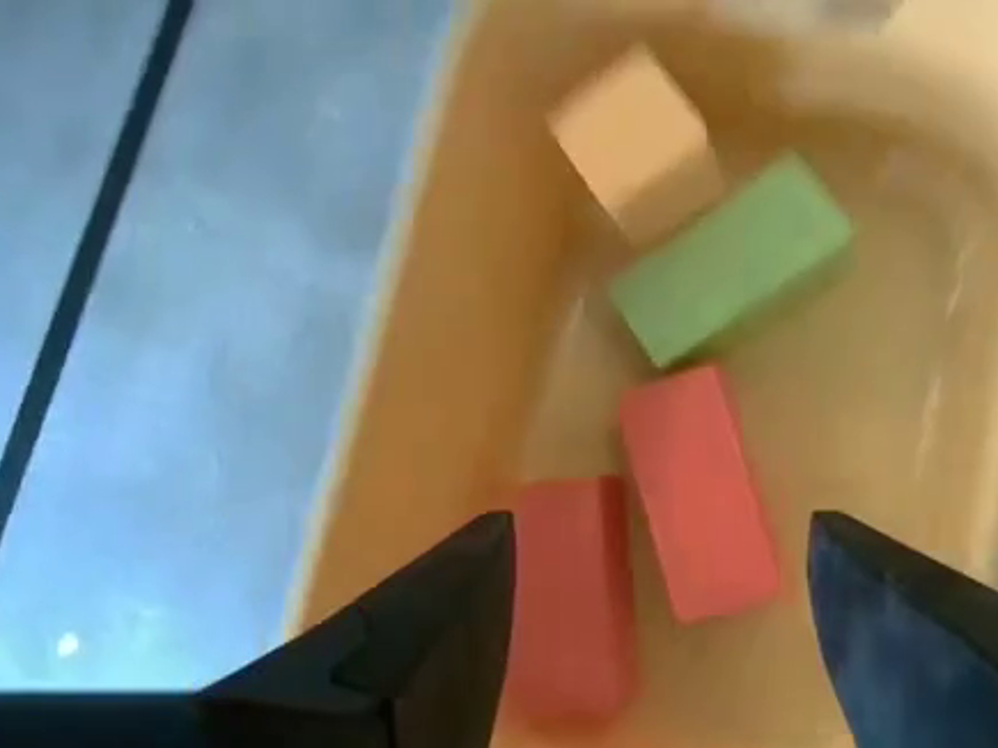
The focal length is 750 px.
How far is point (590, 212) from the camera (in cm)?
23.1
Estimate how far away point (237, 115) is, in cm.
29.0
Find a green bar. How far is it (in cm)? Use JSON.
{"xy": [735, 260], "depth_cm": 18.7}
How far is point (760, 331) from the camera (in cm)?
21.3
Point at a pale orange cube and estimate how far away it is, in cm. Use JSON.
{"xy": [627, 134], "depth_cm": 16.9}
